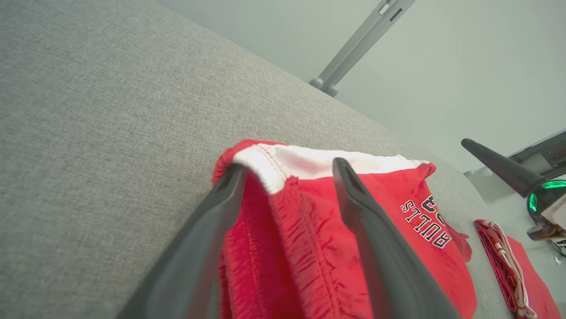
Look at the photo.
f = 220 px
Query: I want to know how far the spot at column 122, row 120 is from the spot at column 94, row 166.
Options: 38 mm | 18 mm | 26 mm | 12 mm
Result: 38 mm
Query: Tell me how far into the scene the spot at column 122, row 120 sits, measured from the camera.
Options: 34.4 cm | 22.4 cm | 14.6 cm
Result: 14.6 cm
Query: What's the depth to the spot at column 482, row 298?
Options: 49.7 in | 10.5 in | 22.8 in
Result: 10.5 in
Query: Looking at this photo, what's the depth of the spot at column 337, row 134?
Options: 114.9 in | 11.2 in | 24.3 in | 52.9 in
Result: 11.2 in
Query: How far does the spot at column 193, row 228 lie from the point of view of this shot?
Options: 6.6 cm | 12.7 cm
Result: 6.6 cm
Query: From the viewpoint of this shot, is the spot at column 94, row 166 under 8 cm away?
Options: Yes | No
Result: No
